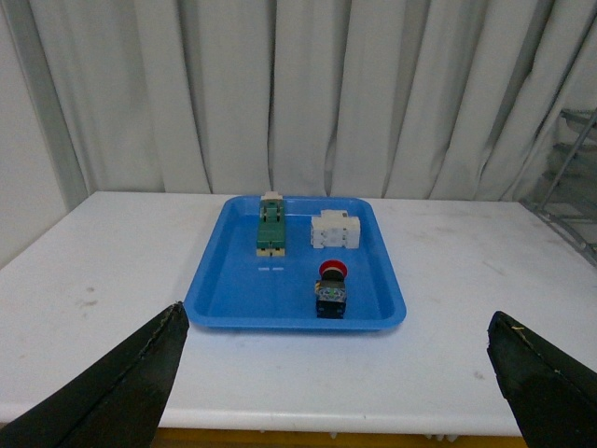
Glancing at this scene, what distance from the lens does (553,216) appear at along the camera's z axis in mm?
682

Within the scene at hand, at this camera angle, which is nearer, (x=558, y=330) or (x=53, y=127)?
(x=558, y=330)

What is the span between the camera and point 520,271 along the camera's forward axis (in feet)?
1.863

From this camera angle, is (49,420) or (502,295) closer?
(49,420)

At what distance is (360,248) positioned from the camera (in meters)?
0.598

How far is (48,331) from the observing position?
43.9 centimetres

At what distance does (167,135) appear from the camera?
669 mm

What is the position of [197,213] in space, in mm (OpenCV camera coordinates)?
(-188, -30, 693)

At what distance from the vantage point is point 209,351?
0.417 meters

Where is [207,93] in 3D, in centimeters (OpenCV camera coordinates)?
(-15.2, -22.8, 62.4)

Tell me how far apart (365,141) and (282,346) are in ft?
1.351

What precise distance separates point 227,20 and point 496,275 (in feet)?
1.836

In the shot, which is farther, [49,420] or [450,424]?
[450,424]

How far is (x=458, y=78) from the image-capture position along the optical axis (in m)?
0.628

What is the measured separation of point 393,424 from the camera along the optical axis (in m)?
0.354

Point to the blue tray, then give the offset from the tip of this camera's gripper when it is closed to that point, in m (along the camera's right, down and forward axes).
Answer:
(229, 299), offset (-0.100, 0.071, 0.391)

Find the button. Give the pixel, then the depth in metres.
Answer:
[331,290], 0.459 metres

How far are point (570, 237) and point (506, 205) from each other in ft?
0.457

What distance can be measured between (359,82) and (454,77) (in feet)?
0.539
